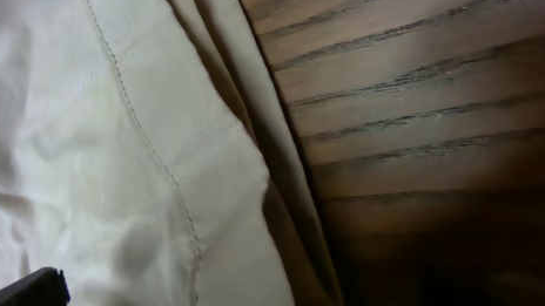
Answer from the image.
* **depth at the folded hem at (288, 222):** 11.3cm
* **depth at the point at (402, 251):** 10.3cm
* **depth at the point at (278, 135):** 11.1cm
* **depth at the point at (361, 235):** 10.7cm
* **depth at the point at (340, 76):** 10.0cm
* **depth at the point at (155, 88):** 12.3cm
* **direct distance the point at (402, 251)–the folded hem at (288, 222):** 3.2cm
